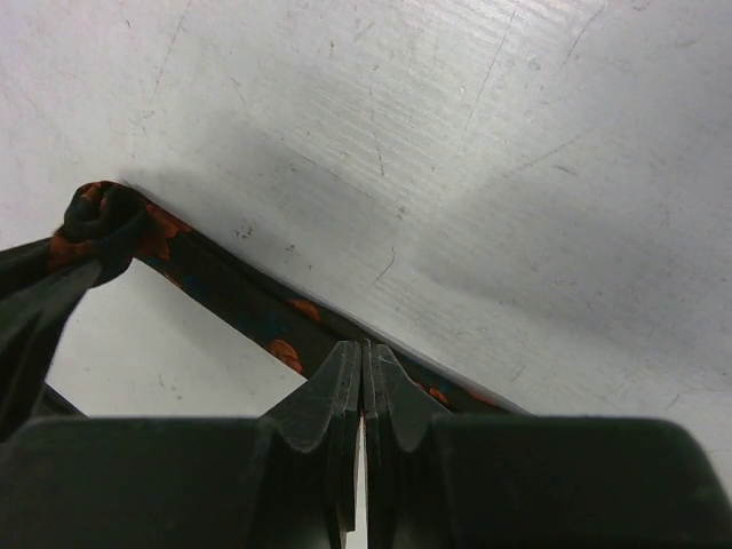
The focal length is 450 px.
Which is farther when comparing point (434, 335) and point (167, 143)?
point (167, 143)

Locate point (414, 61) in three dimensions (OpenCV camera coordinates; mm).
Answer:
(17, -70, 148)

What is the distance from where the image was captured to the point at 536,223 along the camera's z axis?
0.153 metres

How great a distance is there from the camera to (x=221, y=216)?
0.216 m

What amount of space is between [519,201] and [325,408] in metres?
0.104

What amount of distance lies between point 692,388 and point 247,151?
191mm

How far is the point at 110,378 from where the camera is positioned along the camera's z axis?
33.5 centimetres

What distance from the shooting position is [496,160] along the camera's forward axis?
0.150m

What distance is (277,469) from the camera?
0.102 feet

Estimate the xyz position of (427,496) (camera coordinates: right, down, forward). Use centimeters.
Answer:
(0.5, 1.7, 3.3)

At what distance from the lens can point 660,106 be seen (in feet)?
0.409

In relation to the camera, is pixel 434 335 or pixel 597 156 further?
pixel 434 335

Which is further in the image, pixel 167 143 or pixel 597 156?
pixel 167 143

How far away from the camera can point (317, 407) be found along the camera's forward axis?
0.278 feet

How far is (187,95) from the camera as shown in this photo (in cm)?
19.5

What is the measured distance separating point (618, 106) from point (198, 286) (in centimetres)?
19.7

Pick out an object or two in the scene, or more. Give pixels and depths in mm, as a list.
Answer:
- strip (230,292): 223 mm

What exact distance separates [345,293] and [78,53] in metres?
0.173
